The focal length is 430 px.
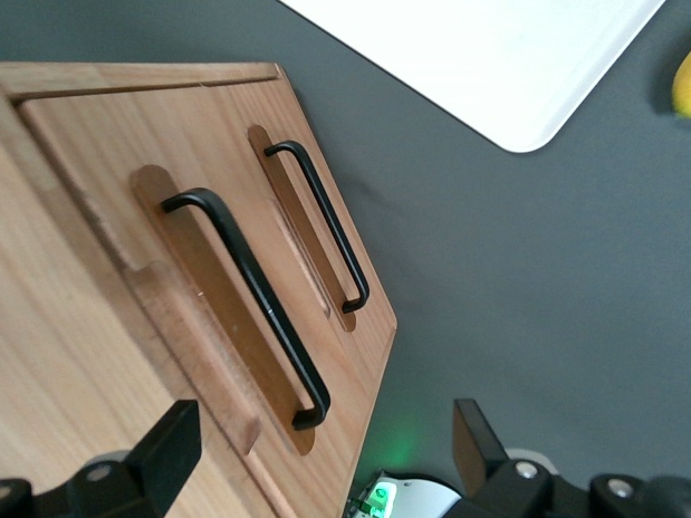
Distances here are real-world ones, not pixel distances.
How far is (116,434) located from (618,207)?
1.548ft

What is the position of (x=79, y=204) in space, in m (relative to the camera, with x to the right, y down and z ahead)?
(-0.126, -0.026, 0.203)

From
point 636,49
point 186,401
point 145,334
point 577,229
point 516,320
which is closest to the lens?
point 186,401

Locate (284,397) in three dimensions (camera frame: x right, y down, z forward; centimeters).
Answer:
(-4.1, 9.2, 28.6)

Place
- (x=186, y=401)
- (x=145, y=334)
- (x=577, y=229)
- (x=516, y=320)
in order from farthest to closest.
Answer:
1. (x=516, y=320)
2. (x=577, y=229)
3. (x=145, y=334)
4. (x=186, y=401)

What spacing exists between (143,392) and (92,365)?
0.031m

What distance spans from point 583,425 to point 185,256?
1.792 ft

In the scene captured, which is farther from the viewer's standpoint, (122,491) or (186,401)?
(186,401)

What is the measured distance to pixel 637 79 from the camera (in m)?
0.380

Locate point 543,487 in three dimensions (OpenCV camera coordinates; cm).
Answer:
(4.1, 4.8, 8.9)

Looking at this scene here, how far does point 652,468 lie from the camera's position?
1.791ft

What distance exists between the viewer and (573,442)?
564 millimetres

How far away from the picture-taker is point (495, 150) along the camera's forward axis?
43.8 centimetres

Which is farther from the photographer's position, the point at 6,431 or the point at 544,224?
the point at 544,224

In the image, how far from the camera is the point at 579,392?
1.735ft

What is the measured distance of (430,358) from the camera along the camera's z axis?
0.571m

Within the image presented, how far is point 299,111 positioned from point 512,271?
298 mm

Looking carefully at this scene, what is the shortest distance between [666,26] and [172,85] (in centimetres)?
40.3

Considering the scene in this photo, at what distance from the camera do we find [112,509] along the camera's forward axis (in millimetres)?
78

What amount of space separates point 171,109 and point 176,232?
90 mm

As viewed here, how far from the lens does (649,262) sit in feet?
1.451

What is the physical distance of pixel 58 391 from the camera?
0.797ft

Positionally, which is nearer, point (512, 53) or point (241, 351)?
point (241, 351)
